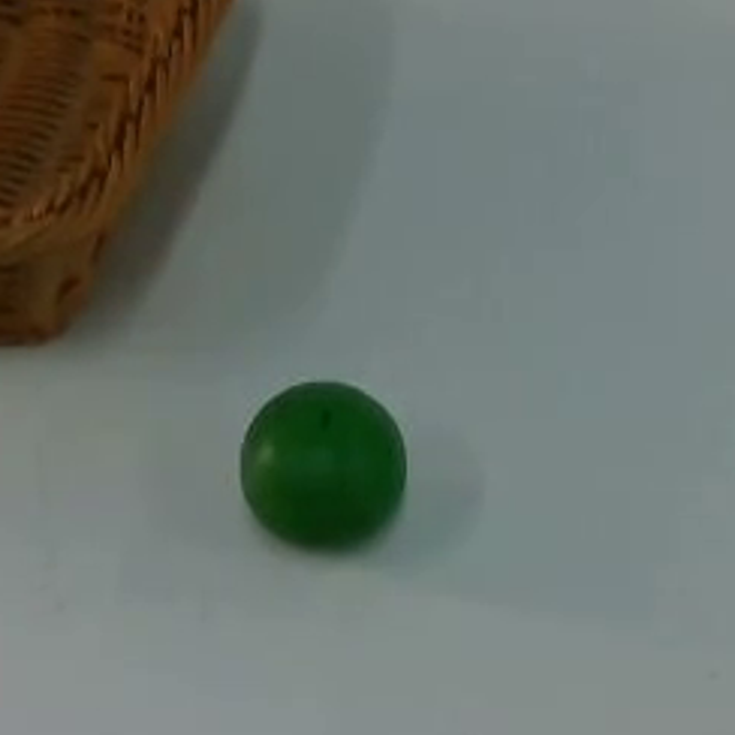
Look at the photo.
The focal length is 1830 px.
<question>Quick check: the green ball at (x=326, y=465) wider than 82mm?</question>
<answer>no</answer>
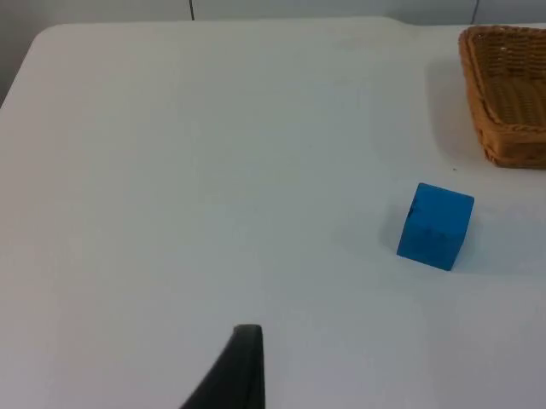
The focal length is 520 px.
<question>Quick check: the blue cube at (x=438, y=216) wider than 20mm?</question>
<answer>yes</answer>
